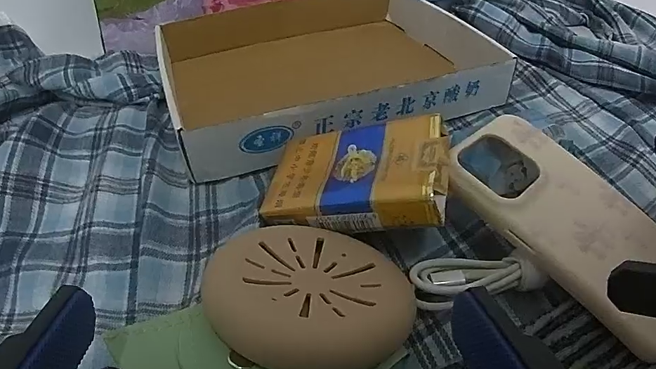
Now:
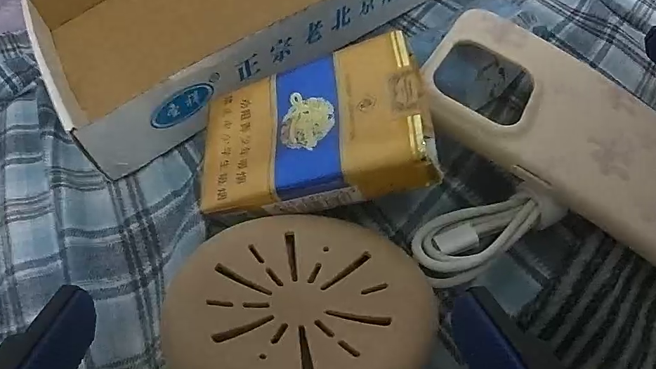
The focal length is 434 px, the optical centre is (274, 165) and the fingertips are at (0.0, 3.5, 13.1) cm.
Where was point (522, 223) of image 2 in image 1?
[504, 277]
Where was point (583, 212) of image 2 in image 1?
[557, 279]
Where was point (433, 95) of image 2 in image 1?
[454, 167]
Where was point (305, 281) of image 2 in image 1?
[322, 270]
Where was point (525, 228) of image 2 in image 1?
[506, 283]
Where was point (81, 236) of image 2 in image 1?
[159, 212]
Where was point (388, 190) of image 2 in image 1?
[401, 221]
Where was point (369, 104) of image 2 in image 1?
[402, 159]
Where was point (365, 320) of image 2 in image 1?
[357, 301]
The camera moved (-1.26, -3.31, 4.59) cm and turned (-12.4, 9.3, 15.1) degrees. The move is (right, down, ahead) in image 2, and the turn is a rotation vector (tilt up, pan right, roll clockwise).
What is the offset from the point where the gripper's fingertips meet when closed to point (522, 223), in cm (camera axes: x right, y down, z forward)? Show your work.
In image 1: (504, 277)
Lens distortion: significant, but it mostly cancels in the depth
With the camera's turn undone = (504, 277) rotated by (12.4, -9.3, -15.1) degrees = (425, 128)
Shift in x = 425 - 522 = -97 px
Pixels from centre = 425 - 274 = 151 px
Depth = (focal length × move right - pixels from centre × move ahead) / shift = (434 × (-1.26) - 151 × 4.59) / (-97) = (-546.84 - 693.09) / (-97) = -1239.93 / (-97) = 12.8 cm
Right of the camera ≈ 8.4 cm
Down from the camera ≈ 2.0 cm
From the fingertips = (right, down, depth) - fingertips = (8.4, 2.0, 12.8) - (0.0, 3.5, 13.1) = (8.4, -1.5, -0.3) cm
Between the fingers? no
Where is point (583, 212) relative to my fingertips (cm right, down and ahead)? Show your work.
In image 1: (557, 279)
Lens distortion: significant, but it mostly cancels in the depth
With the camera's turn undone = (557, 279) rotated by (12.4, -9.3, -15.1) degrees = (469, 117)
Shift in x = 469 - 583 = -114 px
Pixels from centre = 469 - 274 = 195 px
Depth = (focal length × move right - pixels from centre × move ahead) / shift = (434 × (-1.26) - 195 × 4.59) / (-114) = (-546.84 - 895.05) / (-114) = -1441.89 / (-114) = 12.6 cm
Right of the camera ≈ 11.1 cm
Down from the camera ≈ 1.7 cm
From the fingertips = (right, down, depth) - fingertips = (11.1, 1.7, 12.6) - (0.0, 3.5, 13.1) = (11.1, -1.8, -0.5) cm
Between the fingers? no
